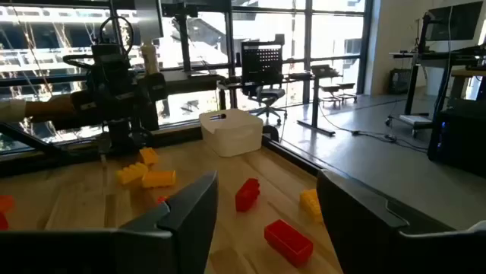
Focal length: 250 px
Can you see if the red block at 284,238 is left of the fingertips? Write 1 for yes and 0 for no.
0
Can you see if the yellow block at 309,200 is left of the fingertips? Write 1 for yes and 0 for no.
0
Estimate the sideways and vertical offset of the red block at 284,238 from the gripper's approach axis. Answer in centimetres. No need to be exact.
right by 4, down by 19
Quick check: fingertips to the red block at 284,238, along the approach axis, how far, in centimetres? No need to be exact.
17
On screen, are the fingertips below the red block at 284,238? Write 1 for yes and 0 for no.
0
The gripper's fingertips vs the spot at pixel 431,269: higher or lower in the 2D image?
higher
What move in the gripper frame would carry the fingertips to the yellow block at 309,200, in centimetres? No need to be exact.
right by 9, down by 19, forward by 26
